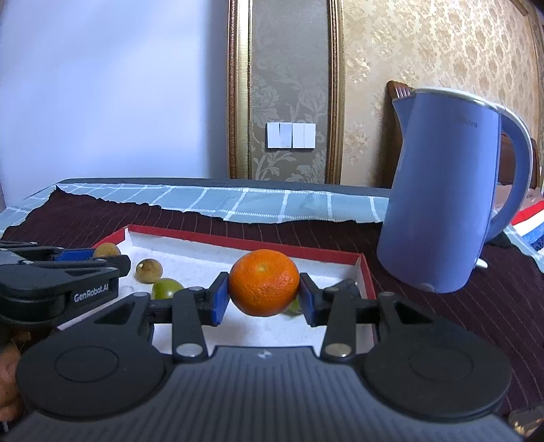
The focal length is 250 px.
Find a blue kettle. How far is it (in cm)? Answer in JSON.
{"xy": [439, 221], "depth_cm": 22.9}
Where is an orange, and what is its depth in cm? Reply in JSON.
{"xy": [263, 279], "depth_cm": 12.3}
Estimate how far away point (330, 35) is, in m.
0.712
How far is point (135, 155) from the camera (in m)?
0.883
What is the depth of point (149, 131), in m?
0.857
